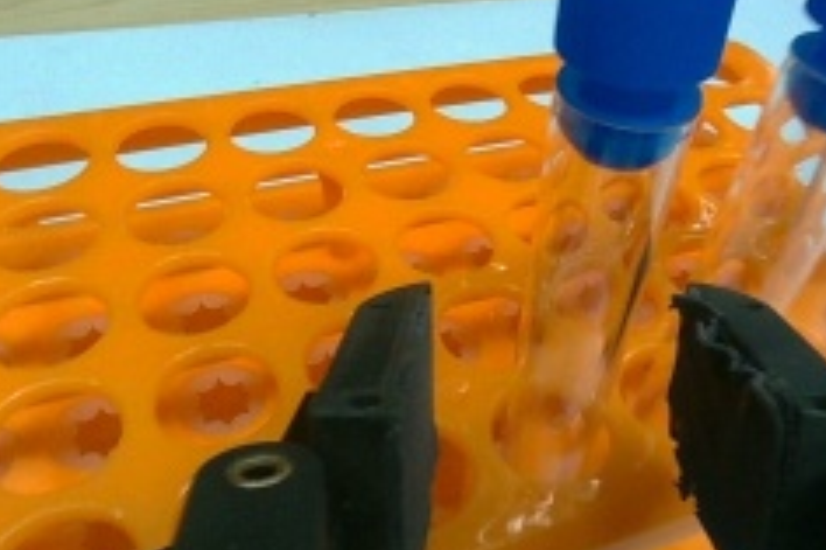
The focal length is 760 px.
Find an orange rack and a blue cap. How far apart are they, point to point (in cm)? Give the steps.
Orange rack: pixel (57, 296), depth ≈ 12.7 cm
Blue cap: pixel (642, 15), depth ≈ 6.9 cm
Offset across the image ≈ 8.9 cm
Depth offset = 12.7 - 6.9 = 5.8 cm
Distance = √(offset across the image² + depth offset²) = √(8.9² + 5.8²) = 10.6 cm
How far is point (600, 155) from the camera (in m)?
0.080
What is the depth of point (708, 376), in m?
0.083
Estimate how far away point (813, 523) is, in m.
0.071
